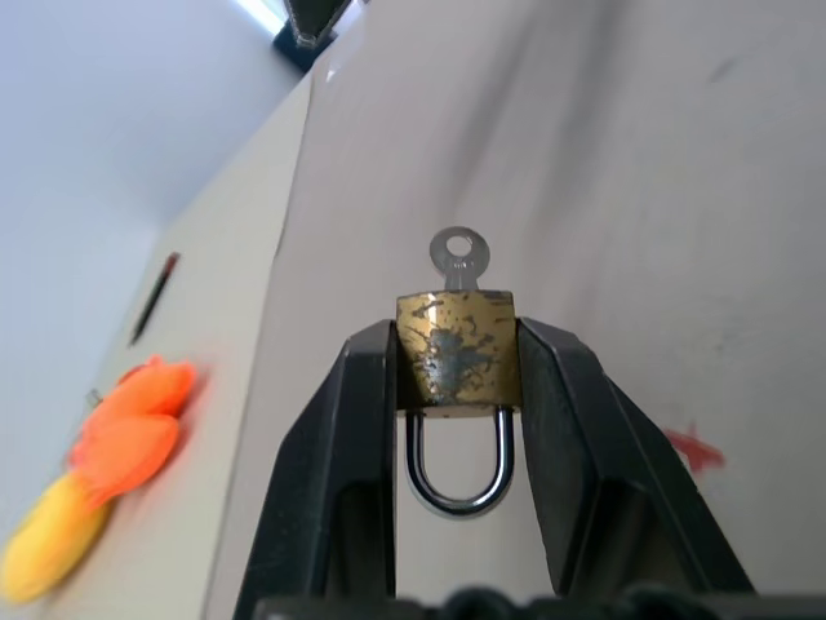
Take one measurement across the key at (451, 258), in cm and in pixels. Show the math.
Physical size ≈ 1.1 cm
Opposite edges: (431, 258), (489, 258)
Apparent size = 489 - 431 = 58 px
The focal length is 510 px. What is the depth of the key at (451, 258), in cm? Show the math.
Distance from the camera = focal length × physical size / apparent size = 510 × 1.1 / 58 = 9.7 cm
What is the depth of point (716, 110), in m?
0.16
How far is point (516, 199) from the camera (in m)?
0.20
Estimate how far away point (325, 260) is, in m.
0.31
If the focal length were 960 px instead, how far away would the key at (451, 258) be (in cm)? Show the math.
Distance from the camera = focal length × physical size / apparent size = 960 × 1.1 / 58 = 18.2 cm
